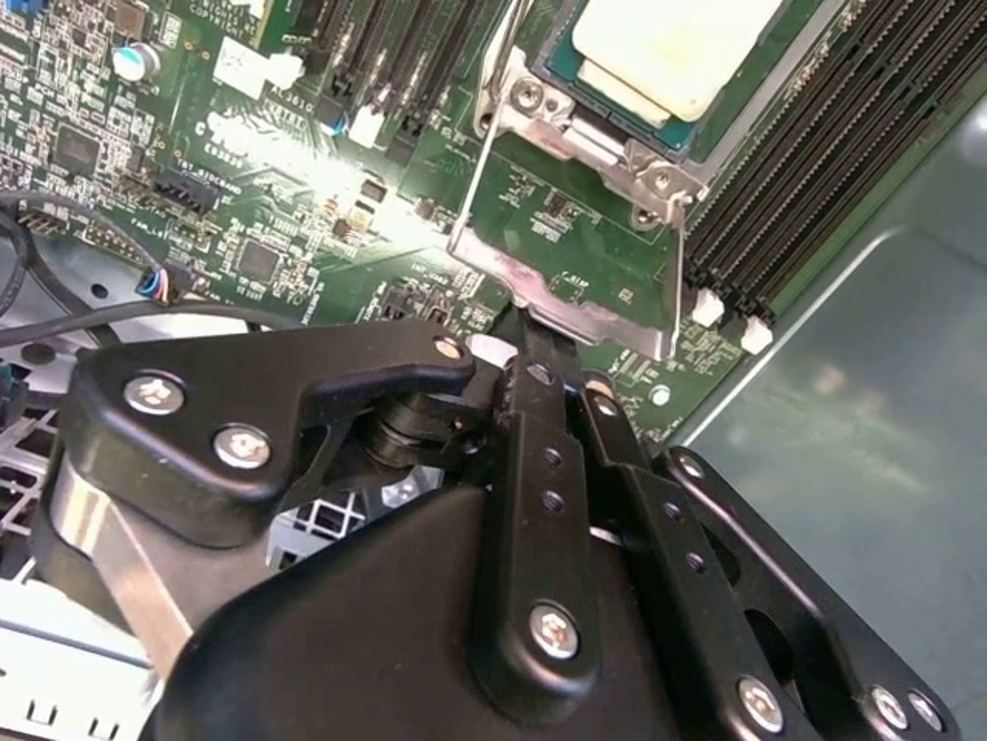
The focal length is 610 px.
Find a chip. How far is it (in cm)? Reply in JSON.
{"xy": [77, 150], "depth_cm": 17.8}
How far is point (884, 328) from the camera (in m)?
0.175
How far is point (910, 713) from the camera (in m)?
0.080
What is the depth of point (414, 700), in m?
0.056
